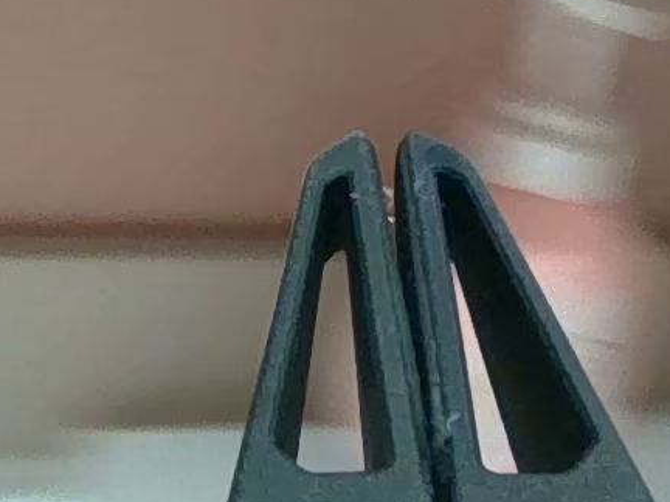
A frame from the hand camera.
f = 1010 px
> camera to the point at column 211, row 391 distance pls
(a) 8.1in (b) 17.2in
b
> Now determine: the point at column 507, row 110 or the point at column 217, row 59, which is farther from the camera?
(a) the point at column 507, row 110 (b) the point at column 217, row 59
b
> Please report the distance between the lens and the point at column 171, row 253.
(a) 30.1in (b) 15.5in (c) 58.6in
b
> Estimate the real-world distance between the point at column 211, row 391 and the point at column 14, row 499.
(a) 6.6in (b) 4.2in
b
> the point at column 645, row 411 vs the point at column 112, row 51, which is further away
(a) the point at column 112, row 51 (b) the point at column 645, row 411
b
